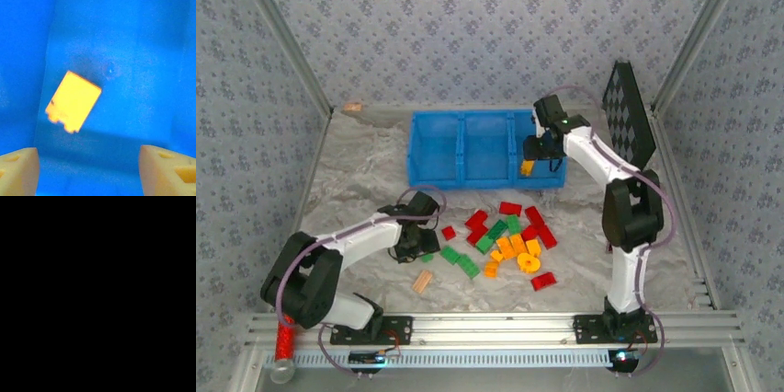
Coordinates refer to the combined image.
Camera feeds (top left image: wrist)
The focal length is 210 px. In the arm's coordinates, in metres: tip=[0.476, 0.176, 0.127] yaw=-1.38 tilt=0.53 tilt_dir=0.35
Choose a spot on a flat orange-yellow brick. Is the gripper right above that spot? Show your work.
Flat orange-yellow brick: pixel (73, 101)
Where the gripper would land: (99, 123)
Error right in the picture ≈ -0.018 m
Error up in the picture ≈ 0.022 m
Picture right, in the arm's axes = (cos(yaw), sin(yaw)) = (cos(-1.38), sin(-1.38)) = (0.190, -0.982)
Picture up, in the arm's axes = (-sin(yaw), cos(yaw)) = (0.982, 0.190)
Move = error right × picture right + error up × picture up = -0.018 × (0.190, -0.982) + 0.022 × (0.982, 0.190) = (0.018, 0.022) m
New position = tip + move = (0.476, 0.176) + (0.018, 0.022) = (0.494, 0.198) m
Distance to move = √(0.018² + 0.022²) = 0.028 m
Lined up (within 0.02 m)? 0.028 ≥ 0.02, so no
